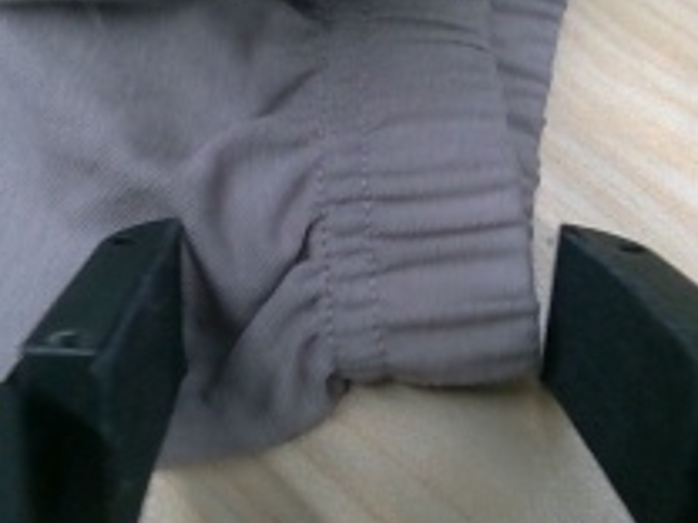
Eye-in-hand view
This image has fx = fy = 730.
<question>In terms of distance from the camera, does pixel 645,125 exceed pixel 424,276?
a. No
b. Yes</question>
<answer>b</answer>
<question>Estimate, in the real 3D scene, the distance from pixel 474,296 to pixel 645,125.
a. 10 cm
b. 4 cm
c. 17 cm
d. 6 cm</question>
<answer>d</answer>
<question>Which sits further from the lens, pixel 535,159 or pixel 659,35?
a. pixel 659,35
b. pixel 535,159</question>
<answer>a</answer>
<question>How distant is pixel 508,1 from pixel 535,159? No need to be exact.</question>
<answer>3 cm</answer>
